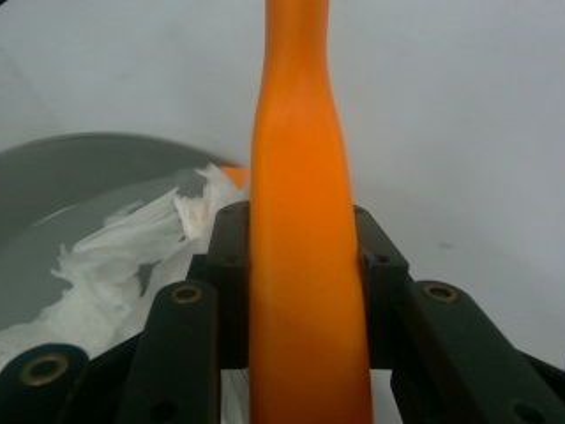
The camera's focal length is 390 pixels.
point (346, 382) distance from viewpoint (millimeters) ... 70
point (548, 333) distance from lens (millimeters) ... 128
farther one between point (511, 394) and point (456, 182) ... point (456, 182)
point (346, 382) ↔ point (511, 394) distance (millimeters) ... 27
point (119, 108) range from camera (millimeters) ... 205
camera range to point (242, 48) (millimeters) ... 205
